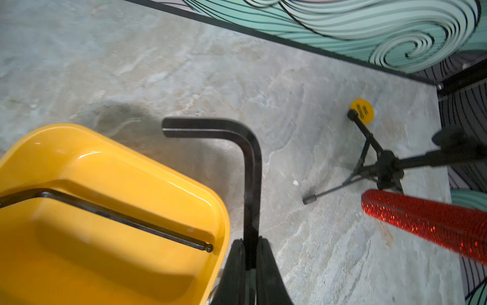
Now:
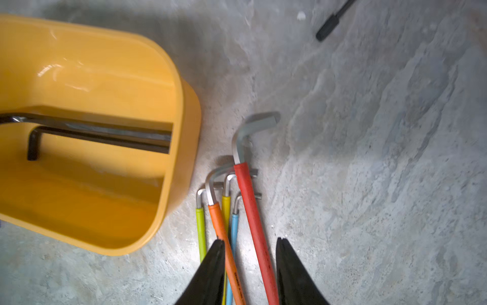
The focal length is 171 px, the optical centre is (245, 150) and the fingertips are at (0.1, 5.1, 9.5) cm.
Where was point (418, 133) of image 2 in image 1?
[350, 278]
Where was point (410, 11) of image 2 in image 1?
[350, 201]
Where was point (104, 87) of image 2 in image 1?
[139, 182]
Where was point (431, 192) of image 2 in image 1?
out of view
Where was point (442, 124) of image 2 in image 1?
[362, 275]
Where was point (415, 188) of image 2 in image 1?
out of view
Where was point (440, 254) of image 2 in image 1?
out of view
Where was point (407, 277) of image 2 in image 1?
out of view
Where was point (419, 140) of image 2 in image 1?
[350, 283]
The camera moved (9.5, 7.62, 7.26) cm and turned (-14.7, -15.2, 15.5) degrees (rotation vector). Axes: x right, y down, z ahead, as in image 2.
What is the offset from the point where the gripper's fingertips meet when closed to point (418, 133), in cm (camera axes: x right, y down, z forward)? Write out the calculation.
Match in image 1: (350, 278)
Lens distortion: small, but non-square pixels can throw off triangulation
Estimated depth: about 16.6 cm
Right of the camera = (x - centre x) * depth / focal length = (418 - 245) * 16.6 / 171 = 16.8 cm
Down from the camera = (y - centre y) * depth / focal length = (133 - 150) * 16.6 / 171 = -1.7 cm
Offset = (right, down, depth) - fingertips = (16.8, -1.7, 16.6) - (0.1, 5.1, 9.5) = (16.7, -6.8, 7.1) cm
Between the fingers? no
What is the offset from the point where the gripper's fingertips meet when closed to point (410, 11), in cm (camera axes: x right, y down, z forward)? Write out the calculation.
Match in image 1: (350, 201)
Lens distortion: small, but non-square pixels can throw off triangulation
Estimated depth: about 16.2 cm
Right of the camera: about 15.7 cm
Down from the camera: about -12.3 cm
Offset = (right, down, depth) - fingertips = (15.7, -12.3, 16.2) - (0.1, 5.1, 9.5) = (15.6, -17.4, 6.7) cm
Between the fingers? no
